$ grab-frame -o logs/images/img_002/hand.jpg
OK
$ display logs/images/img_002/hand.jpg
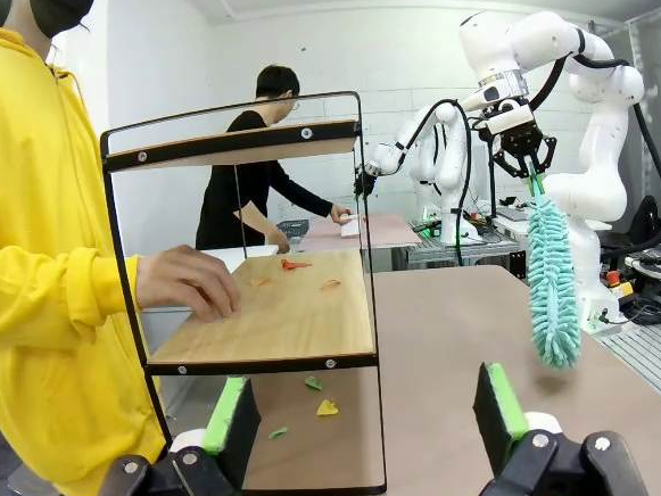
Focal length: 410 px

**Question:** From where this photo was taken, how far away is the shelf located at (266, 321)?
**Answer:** 400mm

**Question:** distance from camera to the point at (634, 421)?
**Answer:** 361mm

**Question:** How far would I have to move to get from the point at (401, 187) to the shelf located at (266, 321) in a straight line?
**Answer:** 3253mm

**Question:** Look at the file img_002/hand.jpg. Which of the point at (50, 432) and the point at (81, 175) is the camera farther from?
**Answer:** the point at (81, 175)

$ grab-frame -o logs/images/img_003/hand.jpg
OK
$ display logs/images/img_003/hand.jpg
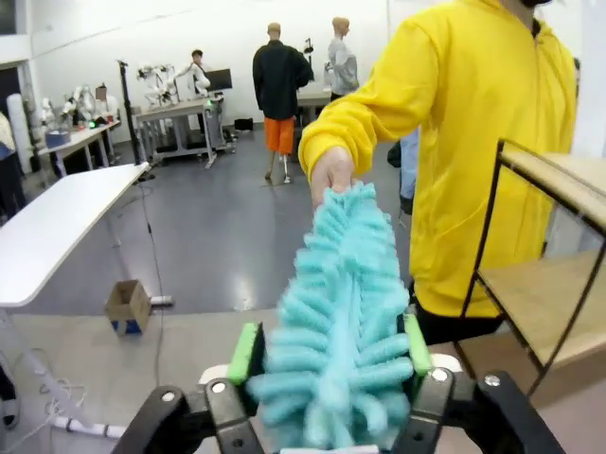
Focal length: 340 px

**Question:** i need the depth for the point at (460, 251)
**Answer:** 602mm

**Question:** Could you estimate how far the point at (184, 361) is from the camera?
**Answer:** 1653mm

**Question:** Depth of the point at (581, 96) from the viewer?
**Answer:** 1402mm

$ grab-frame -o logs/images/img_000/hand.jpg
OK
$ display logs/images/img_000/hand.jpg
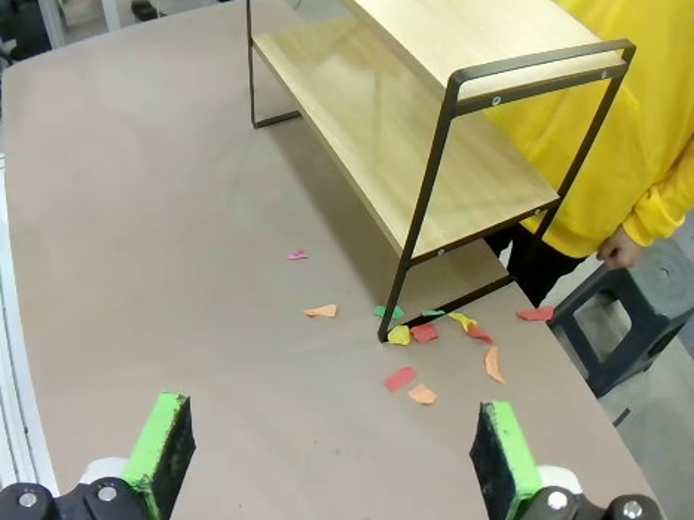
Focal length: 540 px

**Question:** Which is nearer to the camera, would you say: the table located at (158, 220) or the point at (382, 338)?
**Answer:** the point at (382, 338)

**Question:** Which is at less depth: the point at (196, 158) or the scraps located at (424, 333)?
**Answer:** the scraps located at (424, 333)

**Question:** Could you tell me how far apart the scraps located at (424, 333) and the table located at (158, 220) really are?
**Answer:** 385mm

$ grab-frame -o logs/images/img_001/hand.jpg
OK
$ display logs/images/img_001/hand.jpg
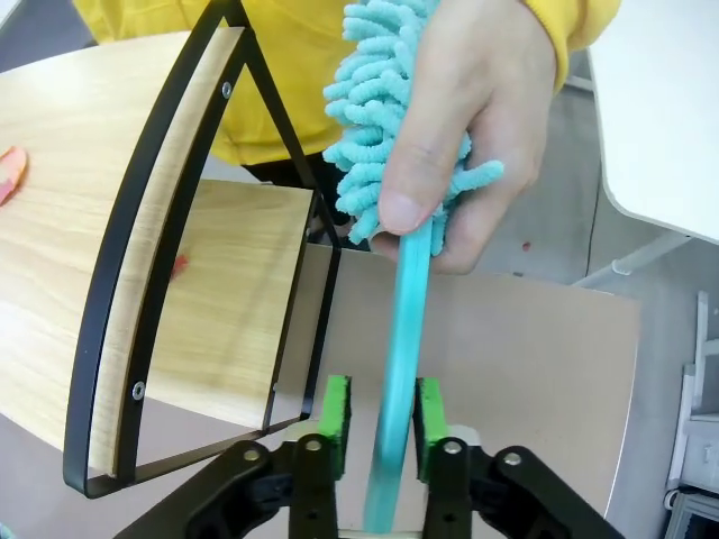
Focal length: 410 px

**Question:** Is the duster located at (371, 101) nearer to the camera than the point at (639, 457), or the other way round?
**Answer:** the duster located at (371, 101)

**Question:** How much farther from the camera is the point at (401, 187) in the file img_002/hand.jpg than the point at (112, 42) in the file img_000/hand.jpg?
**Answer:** 2537mm

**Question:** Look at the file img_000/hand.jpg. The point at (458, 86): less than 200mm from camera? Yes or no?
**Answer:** no

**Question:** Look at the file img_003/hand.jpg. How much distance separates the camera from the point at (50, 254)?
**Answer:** 893mm

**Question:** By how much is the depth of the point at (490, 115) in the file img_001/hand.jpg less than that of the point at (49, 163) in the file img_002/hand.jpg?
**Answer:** 295mm

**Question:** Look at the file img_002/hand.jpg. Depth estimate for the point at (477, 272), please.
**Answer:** 1029mm

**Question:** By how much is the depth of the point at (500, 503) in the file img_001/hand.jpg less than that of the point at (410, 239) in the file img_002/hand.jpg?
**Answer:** 1893mm

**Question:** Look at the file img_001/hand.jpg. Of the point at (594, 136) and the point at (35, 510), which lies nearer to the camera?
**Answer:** the point at (35, 510)

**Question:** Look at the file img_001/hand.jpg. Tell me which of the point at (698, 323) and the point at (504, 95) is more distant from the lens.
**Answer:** the point at (698, 323)

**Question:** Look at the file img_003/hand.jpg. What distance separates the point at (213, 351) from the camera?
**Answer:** 1724mm

